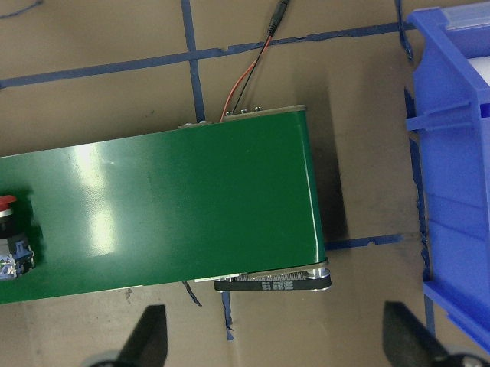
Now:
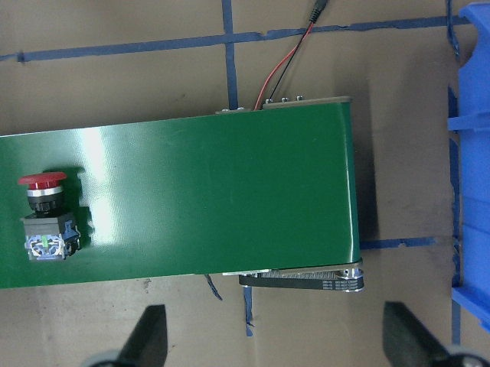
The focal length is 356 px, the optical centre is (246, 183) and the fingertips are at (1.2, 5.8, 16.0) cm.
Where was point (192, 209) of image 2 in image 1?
[153, 220]
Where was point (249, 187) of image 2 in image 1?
[212, 196]
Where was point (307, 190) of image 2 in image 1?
[270, 196]
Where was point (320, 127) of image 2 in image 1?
[279, 135]
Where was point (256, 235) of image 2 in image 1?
[223, 242]
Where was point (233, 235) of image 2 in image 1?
[201, 242]
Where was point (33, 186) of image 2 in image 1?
out of view
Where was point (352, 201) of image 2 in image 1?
[314, 204]
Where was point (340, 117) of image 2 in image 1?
[297, 125]
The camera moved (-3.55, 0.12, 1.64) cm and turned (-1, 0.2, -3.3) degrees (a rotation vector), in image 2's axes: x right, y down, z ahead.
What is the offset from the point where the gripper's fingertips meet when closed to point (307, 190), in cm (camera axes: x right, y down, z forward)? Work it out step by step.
In image 1: (270, 196)
Lens distortion: small
Without the rotation = (270, 196) rotated by (1, -0.2, 3.3) degrees = (268, 191)
Disparity in x = 268 - 307 = -39 px
Pixels from centre = 268 - 246 = 22 px
Depth = (focal length * move right - pixels from centre * move ahead) / disparity = (356 * (-3.55) - 22 * 1.64) / (-39) = (-1263.8 - 36.08) / (-39) = -1299.88 / (-39) = 33.3 cm
Right of the camera = (x - centre x) * depth / focal length = (307 - 246) * 33.3 / 356 = 5.7 cm
Down from the camera = (y - centre y) * depth / focal length = (190 - 183) * 33.3 / 356 = 0.7 cm
From the fingertips = (right, down, depth) - fingertips = (5.7, 0.7, 33.3) - (1.2, 5.8, 16.0) = (4.5, -5.1, 17.3) cm
Between the fingers? no
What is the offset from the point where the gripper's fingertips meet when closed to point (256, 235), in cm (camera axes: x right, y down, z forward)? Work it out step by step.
In image 1: (223, 242)
Lens distortion: small
Without the rotation = (223, 242) rotated by (1, -0.2, 3.3) degrees = (219, 234)
Disparity in x = 219 - 256 = -37 px
Pixels from centre = 219 - 246 = -27 px
Depth = (focal length * move right - pixels from centre * move ahead) / disparity = (356 * (-3.55) - (-27) * 1.64) / (-37) = (-1263.8 - (-44.28)) / (-37) = -1219.52 / (-37) = 33.0 cm
Right of the camera = (x - centre x) * depth / focal length = (256 - 246) * 33.0 / 356 = 0.9 cm
Down from the camera = (y - centre y) * depth / focal length = (235 - 183) * 33.0 / 356 = 4.8 cm
From the fingertips = (right, down, depth) - fingertips = (0.9, 4.8, 33.0) - (1.2, 5.8, 16.0) = (-0.3, -1.0, 17.0) cm
Between the fingers? no
